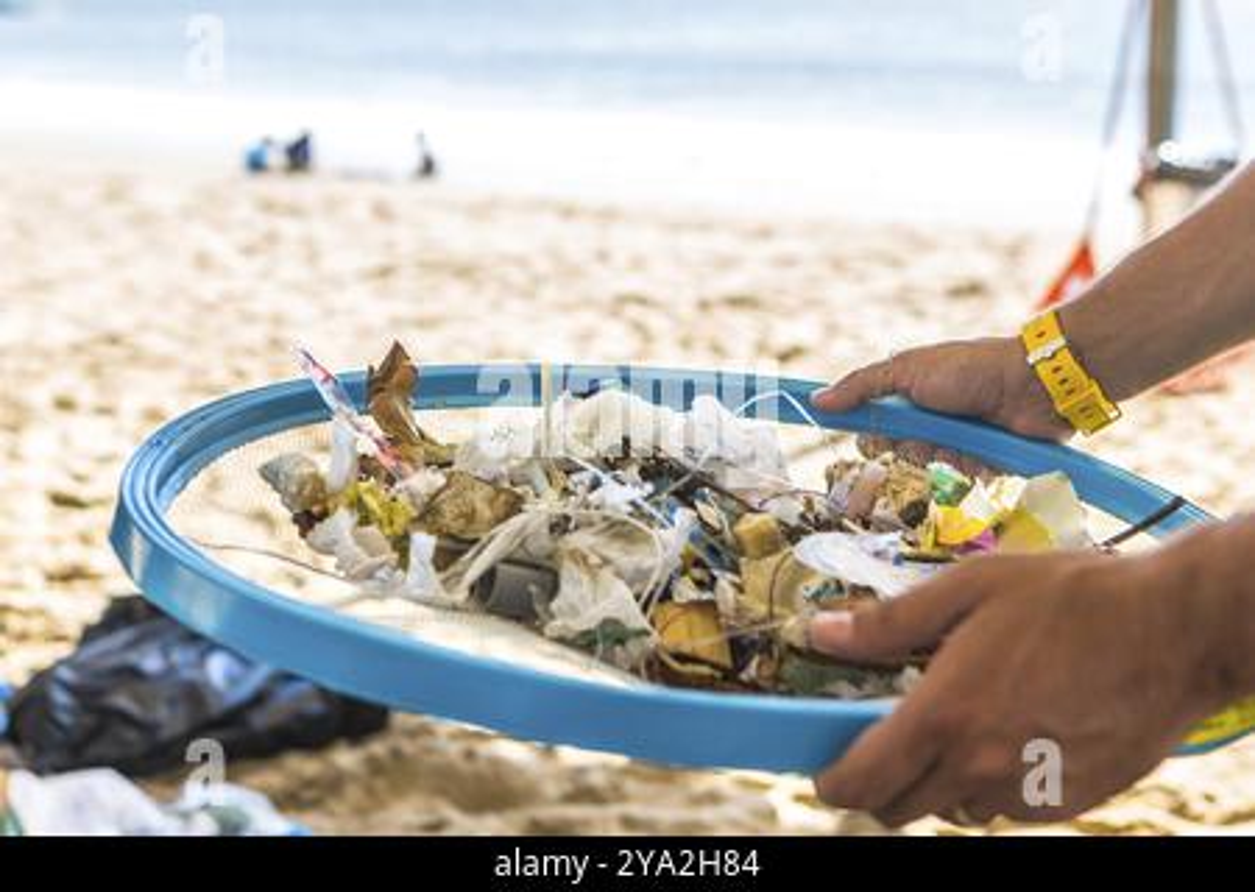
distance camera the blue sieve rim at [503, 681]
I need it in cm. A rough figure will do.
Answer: That's 119 cm.
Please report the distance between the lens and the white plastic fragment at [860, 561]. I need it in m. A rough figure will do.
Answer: Somewhere near 1.36 m.
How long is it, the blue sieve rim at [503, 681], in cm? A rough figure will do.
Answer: It measures roughly 50 cm.
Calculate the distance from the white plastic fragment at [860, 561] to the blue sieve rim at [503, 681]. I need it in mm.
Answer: Roughly 246 mm in a straight line.
